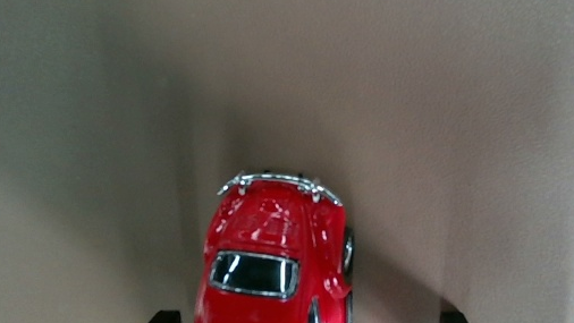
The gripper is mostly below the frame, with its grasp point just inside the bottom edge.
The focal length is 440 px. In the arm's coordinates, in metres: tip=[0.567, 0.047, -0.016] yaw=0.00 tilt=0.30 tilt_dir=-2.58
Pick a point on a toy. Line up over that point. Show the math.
Toy: pixel (272, 313)
Going straight down, the gripper lands at: (310, 319)
Gap right in the picture: about 0.003 m
Gap up in the picture: about 0.029 m
Picture right, in the arm's axes = (cos(yaw), sin(yaw)) = (cos(0.00), sin(0.00)) = (1.000, 0.000)
Picture up, in the arm's axes = (-sin(yaw), cos(yaw)) = (0.000, 1.000)
Move = gap right * picture right + gap up * picture up = 0.003 * (1.000, 0.000) + 0.029 * (0.000, 1.000) = (0.003, 0.029) m
New position = tip + move = (0.567, 0.047) + (0.003, 0.029) = (0.570, 0.076) m
Length of the move = sqrt(0.003^2 + 0.029^2) = 0.029 m
Lined up before moving (within 0.02 m)? 0.029 >= 0.02, so no
